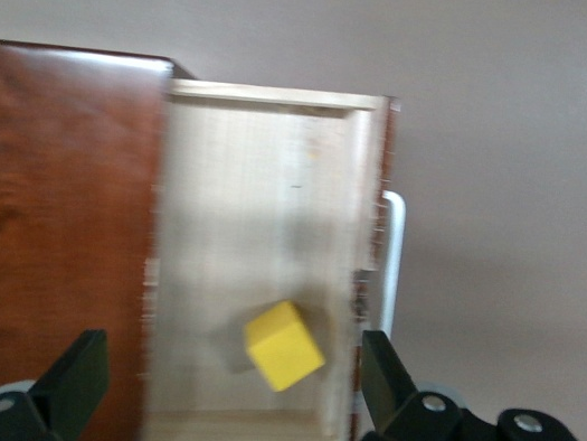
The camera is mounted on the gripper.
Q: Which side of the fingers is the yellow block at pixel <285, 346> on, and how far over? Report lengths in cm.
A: 3.0 cm to the right
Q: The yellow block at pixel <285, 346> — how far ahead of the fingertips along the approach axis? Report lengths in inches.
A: ~7.9 in
